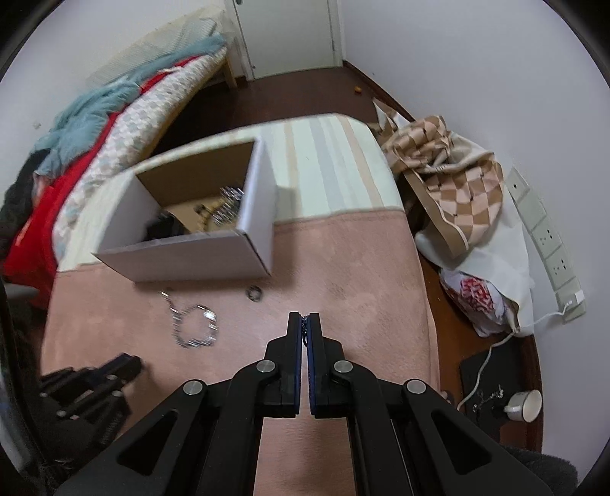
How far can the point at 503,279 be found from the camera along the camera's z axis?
396mm

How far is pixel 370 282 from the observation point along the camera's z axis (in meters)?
0.20

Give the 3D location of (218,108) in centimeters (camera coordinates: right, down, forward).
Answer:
(-65.3, -116.4, 146.2)

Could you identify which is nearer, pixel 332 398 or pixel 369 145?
pixel 332 398

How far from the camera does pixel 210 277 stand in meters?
0.21

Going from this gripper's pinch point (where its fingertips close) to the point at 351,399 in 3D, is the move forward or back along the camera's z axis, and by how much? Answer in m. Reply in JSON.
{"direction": "back", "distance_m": 0.065}

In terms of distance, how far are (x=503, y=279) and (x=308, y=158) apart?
1.645 feet

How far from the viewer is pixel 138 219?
239 millimetres

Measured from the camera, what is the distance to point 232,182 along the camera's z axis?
10.10 inches

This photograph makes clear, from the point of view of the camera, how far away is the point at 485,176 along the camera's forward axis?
0.46m

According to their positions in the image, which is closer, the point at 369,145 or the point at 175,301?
the point at 175,301

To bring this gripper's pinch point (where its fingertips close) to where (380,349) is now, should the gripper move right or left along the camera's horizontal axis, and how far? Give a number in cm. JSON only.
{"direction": "right", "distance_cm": 5.9}

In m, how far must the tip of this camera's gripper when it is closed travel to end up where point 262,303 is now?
0.08

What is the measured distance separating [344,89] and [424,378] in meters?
1.80

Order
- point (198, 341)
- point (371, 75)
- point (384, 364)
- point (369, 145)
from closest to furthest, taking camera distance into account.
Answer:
point (384, 364) < point (198, 341) < point (369, 145) < point (371, 75)

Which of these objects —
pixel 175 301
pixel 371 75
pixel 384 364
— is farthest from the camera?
pixel 371 75

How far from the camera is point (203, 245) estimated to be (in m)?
0.16

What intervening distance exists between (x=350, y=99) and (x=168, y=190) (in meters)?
1.49

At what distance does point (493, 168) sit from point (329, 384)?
2.223 ft

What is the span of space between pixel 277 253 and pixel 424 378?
17.2 centimetres

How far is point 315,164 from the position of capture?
27.7cm

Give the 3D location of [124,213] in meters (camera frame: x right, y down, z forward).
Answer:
(-0.209, -0.054, 0.214)

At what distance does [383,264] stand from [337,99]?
4.978 ft

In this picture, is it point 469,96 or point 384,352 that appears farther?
point 469,96

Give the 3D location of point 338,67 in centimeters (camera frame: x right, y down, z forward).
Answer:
(34.4, -186.3, 169.7)

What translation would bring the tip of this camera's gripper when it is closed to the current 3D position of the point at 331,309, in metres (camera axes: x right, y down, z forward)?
(0.022, 0.004, 0.061)

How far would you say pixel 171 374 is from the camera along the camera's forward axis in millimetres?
174
